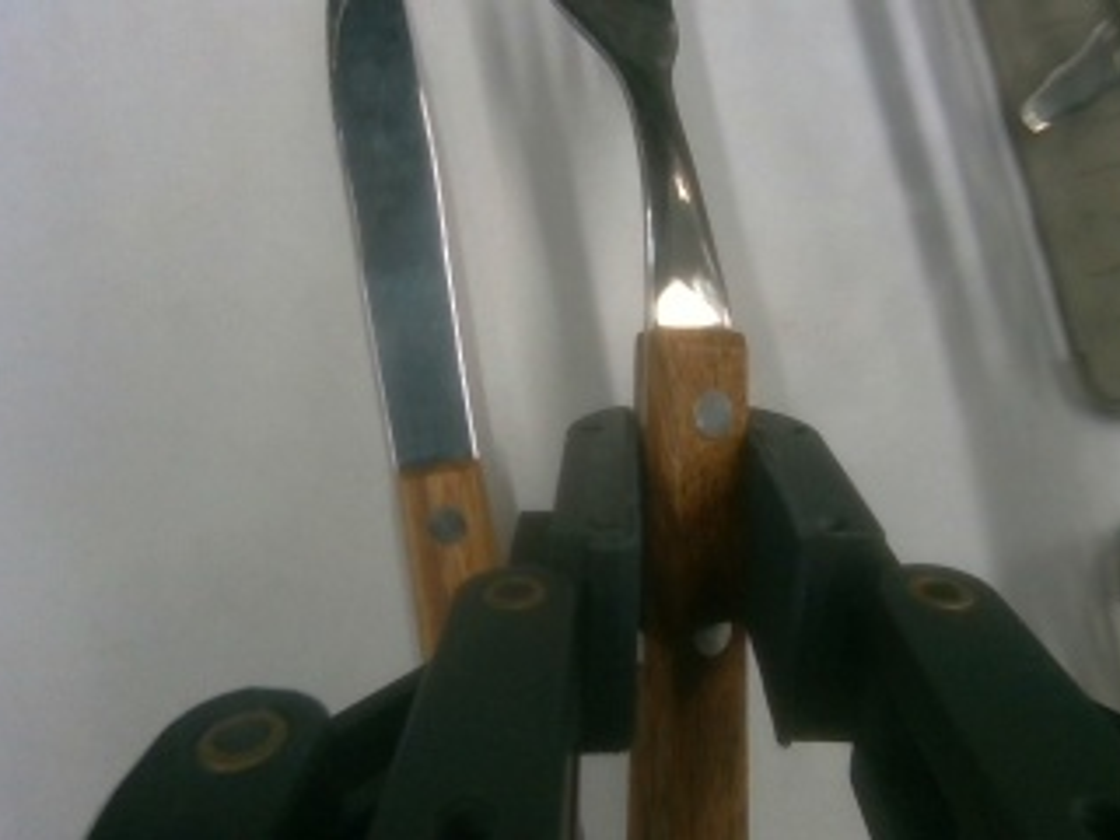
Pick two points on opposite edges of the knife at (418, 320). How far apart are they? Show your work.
Physical span ~ 1.4 cm
Endpoints: (372, 328), (455, 315)
Span in pixels = sqrt((455 - 372)**2 + (328 - 315)**2) = 84 px
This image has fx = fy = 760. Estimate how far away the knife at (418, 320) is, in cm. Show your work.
Depth = focal length * physical span / span in pixels = 760 * 1.4 / 84 = 12.7 cm
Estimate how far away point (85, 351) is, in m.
0.12
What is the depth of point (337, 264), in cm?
12.9
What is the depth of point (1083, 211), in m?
0.14
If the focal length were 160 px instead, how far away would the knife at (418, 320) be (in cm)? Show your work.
Depth = focal length * physical span / span in pixels = 160 * 1.4 / 84 = 2.7 cm
